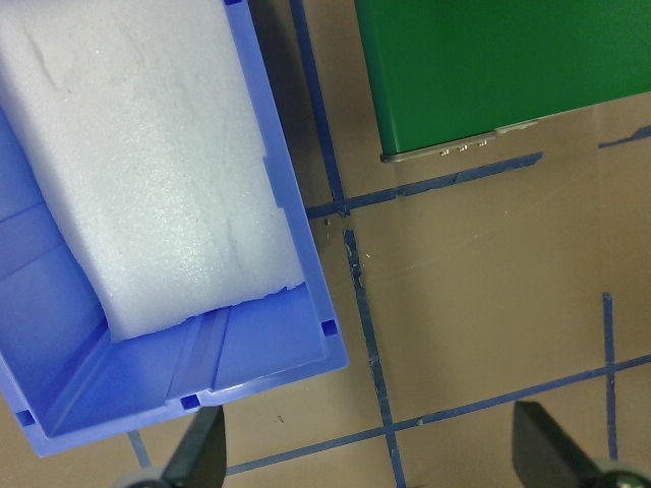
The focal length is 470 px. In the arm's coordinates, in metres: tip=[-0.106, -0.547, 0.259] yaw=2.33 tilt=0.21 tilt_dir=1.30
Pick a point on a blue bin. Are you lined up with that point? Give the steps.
Blue bin: pixel (77, 388)
Going straight down, the gripper lands at: (326, 285)
Error right in the picture ~ -0.170 m
Error up in the picture ~ -0.084 m
Picture right, in the arm's axes = (cos(yaw), sin(yaw)) = (cos(2.33), sin(2.33)) = (-0.688, 0.725)
Picture up, in the arm's axes = (-sin(yaw), cos(yaw)) = (-0.725, -0.688)
Move = error right * picture right + error up * picture up = -0.170 * (-0.688, 0.725) + (-0.084) * (-0.725, -0.688) = (0.178, -0.065) m
Target = tip + move = (-0.106, -0.547) + (0.178, -0.065) = (0.072, -0.612) m
Distance to move = sqrt(0.178**2 + (-0.065)**2) = 0.189 m
Lined up (within 0.02 m)? 0.189 >= 0.02, so no
